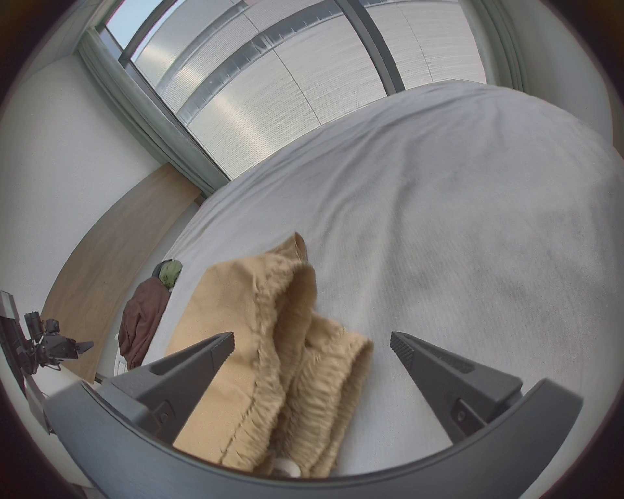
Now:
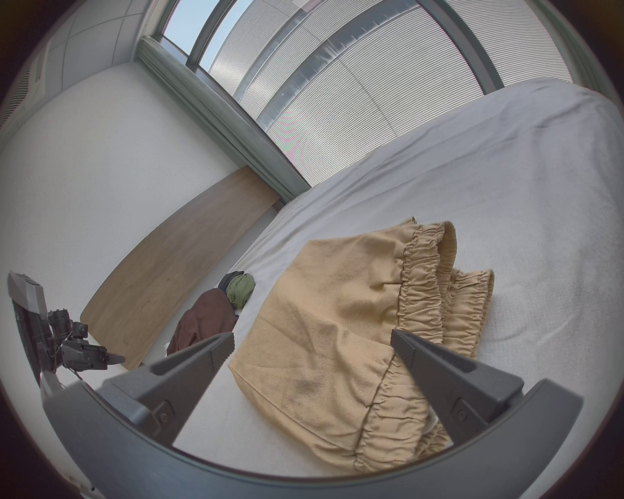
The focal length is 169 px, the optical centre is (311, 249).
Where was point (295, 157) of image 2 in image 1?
[214, 153]
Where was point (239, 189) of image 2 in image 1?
[162, 187]
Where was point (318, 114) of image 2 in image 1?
[236, 113]
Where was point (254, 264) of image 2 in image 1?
[180, 253]
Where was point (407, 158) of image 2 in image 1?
[294, 156]
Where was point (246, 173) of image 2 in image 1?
[168, 170]
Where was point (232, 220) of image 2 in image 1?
[157, 217]
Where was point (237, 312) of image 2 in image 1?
[170, 290]
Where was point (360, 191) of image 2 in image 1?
[257, 184]
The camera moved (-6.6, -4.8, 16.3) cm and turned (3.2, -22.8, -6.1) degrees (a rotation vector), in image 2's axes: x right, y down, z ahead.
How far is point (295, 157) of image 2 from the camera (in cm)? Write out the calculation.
In image 1: (214, 153)
Lens distortion: too large to triangulate
Depth ≈ 117.6 cm
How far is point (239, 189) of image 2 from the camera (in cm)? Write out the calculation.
In image 1: (162, 187)
Lens distortion: too large to triangulate
Depth ≈ 113.2 cm
